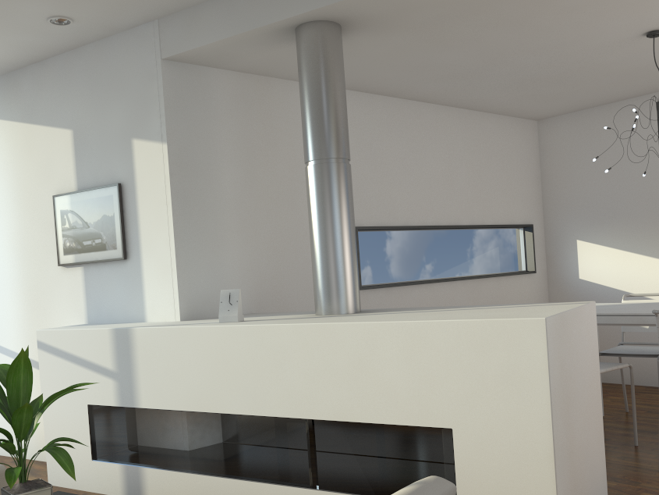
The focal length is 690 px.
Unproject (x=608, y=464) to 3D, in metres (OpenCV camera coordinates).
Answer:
(1.38, 1.07, 3.33)

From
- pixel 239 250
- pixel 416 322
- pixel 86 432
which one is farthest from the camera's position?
pixel 239 250

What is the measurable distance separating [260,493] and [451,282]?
8.40ft

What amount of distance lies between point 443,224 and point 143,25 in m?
2.44

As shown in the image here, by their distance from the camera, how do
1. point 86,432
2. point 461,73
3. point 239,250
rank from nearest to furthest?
point 86,432 < point 239,250 < point 461,73

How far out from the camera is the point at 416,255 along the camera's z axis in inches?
194

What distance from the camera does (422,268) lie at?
16.3 ft

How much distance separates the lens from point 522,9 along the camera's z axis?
3275mm

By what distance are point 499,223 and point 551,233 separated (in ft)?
2.10

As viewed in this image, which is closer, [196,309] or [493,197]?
[196,309]

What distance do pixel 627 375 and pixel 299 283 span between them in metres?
2.90

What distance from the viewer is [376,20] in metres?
3.29

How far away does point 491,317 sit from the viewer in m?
2.42

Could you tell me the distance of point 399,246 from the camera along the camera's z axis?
4.83 m

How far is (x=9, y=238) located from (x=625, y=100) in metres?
4.50

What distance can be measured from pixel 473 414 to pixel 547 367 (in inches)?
12.6

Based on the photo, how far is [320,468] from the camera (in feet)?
9.03

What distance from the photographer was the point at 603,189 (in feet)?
17.9

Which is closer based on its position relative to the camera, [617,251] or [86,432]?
[86,432]

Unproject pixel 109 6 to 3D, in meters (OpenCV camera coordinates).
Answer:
(-1.07, -1.17, 3.45)

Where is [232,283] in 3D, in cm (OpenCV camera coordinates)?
(-53, 20, 382)

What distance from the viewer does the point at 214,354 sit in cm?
305
